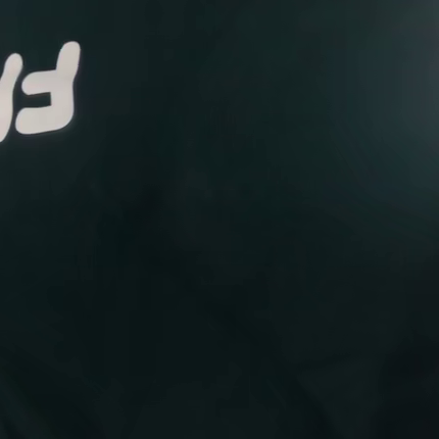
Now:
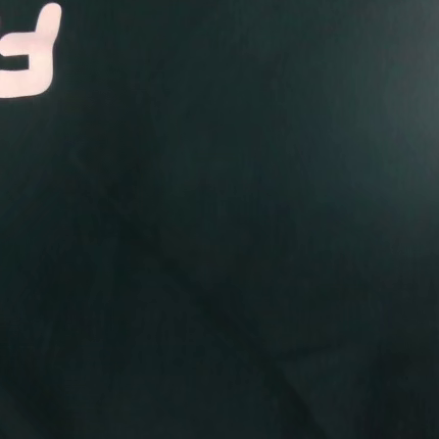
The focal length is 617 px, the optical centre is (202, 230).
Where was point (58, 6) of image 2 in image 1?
[77, 44]
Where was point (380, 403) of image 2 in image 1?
[399, 409]
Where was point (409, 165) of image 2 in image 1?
[416, 174]
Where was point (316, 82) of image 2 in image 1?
[322, 99]
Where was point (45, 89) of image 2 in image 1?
[67, 123]
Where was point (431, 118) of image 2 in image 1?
[434, 127]
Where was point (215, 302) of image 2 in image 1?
[234, 317]
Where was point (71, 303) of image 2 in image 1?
[97, 325]
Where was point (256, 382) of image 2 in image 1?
[277, 393]
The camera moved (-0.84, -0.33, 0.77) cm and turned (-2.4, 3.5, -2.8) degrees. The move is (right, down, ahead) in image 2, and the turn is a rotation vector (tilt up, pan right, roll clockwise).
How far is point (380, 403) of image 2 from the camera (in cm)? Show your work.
Match in image 1: (399, 409)
Lens distortion: small
With the camera's turn undone = (399, 409) rotated by (2.4, -3.5, 2.8) degrees = (348, 387)
Disparity in x = 348 − 380 = -32 px
Pixels from centre = 348 − 202 = 146 px
Depth = (focal length × move right − pixels from centre × move ahead) ÷ disparity = (617 × (-0.84) − 146 × 0.77) ÷ (-32) = (-518.28 − 112.42) ÷ (-32) = -630.7 ÷ (-32) = 19.7 cm
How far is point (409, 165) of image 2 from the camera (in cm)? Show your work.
Match in image 1: (416, 174)
Lens distortion: small
With the camera's turn undone = (416, 174) rotated by (2.4, -3.5, 2.8) degrees = (378, 159)
Disparity in x = 378 − 409 = -31 px
Pixels from centre = 378 − 202 = 176 px
Depth = (focal length × move right − pixels from centre × move ahead) ÷ disparity = (617 × (-0.84) − 176 × 0.77) ÷ (-31) = (-518.28 − 135.52) ÷ (-31) = -653.8 ÷ (-31) = 21.1 cm
